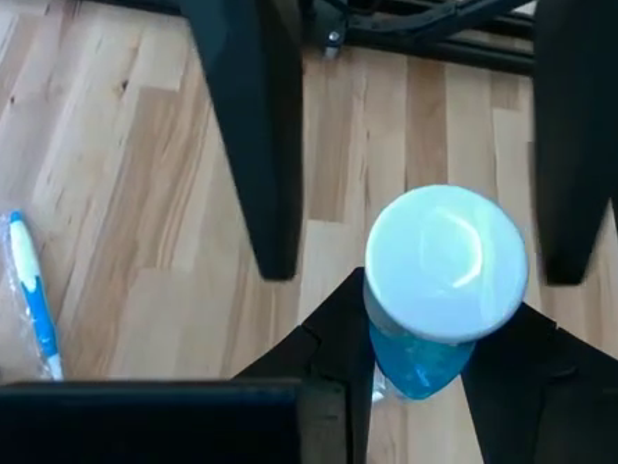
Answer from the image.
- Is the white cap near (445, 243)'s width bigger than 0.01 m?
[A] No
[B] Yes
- [B]
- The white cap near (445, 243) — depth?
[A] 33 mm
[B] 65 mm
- [B]
